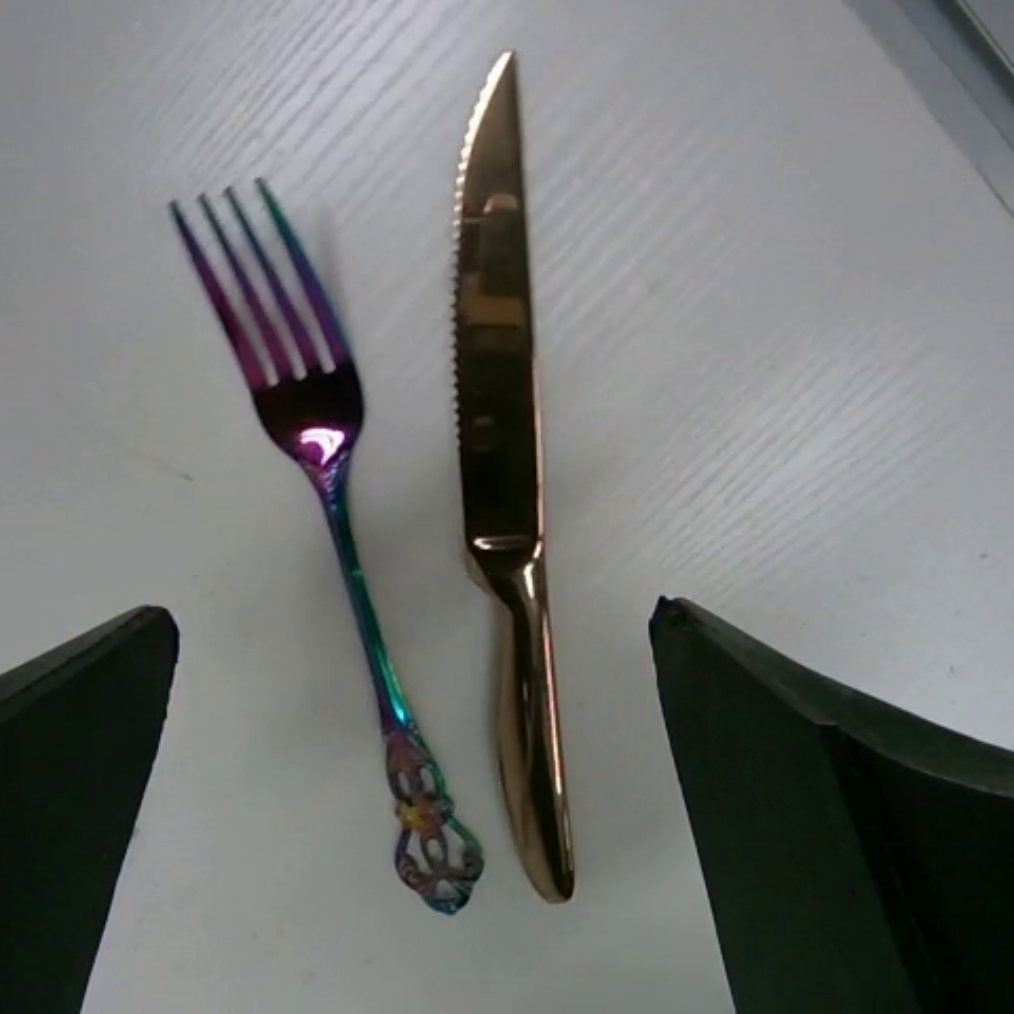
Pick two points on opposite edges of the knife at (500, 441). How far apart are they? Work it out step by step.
Physical size ≈ 20.6 cm
Edges: (476, 104), (532, 884)
Size in the image = √((532 − 476)² + (884 − 104)²) = 782 px
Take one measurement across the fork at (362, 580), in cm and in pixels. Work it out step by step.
Physical size ≈ 20.3 cm
Edges: (228, 188), (470, 894)
Size in the image = √((470 − 228)² + (894 − 188)²) = 746 px
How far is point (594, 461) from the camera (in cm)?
20.6
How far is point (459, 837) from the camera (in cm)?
24.0
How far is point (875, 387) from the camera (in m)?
0.198
